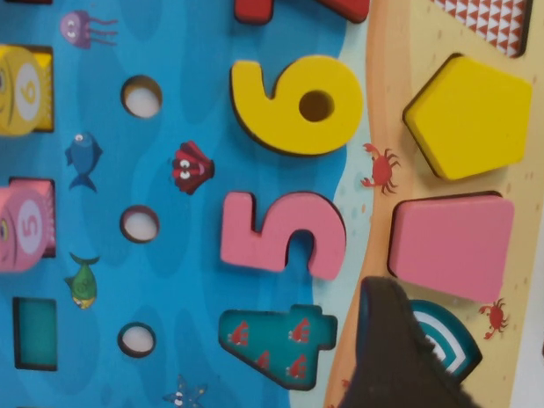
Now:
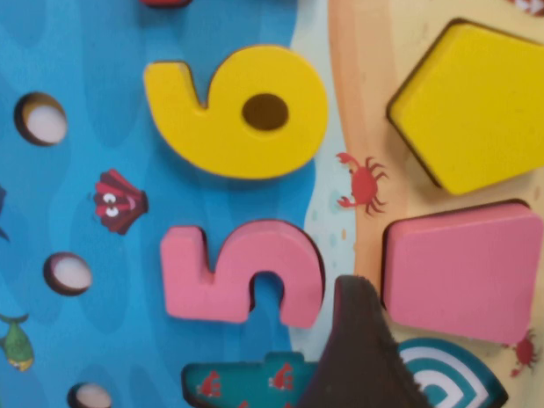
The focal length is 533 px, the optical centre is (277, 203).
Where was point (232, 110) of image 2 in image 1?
[292, 100]
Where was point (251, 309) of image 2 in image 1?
[286, 263]
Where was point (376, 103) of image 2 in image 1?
[395, 108]
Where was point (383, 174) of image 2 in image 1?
[397, 163]
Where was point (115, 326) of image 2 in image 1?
[171, 273]
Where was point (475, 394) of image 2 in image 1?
[455, 356]
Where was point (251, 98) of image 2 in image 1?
[307, 93]
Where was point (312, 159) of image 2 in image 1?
[345, 146]
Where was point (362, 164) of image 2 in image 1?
[382, 154]
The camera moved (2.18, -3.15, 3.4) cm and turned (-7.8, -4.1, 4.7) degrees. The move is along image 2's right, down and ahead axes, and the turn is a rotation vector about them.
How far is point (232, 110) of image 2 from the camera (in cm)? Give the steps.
In image 1: (292, 100)
Lens distortion: small
Corrected for the turn = (292, 100) rotated by (7.8, 4.1, -4.7) degrees = (320, 19)
Parallax in y = 19 - 110 = -91 px
Pixels from centre = 19 - 203 = -184 px
Depth = (focal length × move down - pixels from centre × move ahead) / parallax = (533 × (-3.15) - (-184) × 3.4) / (-91) = (-1678.95 - (-625.6)) / (-91) = -1053.35 / (-91) = 11.6 cm
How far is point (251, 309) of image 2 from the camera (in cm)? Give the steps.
In image 1: (286, 263)
Lens distortion: small
Corrected for the turn = (286, 263) rotated by (7.8, 4.1, -4.7) degrees = (326, 188)
Parallax in y = 188 - 309 = -121 px
Pixels from centre = 188 - 203 = -15 px
Depth = (focal length × move down - pixels from centre × move ahead) / parallax = (533 × (-3.15) - (-15) × 3.4) / (-121) = (-1678.95 - (-51)) / (-121) = -1627.95 / (-121) = 13.5 cm
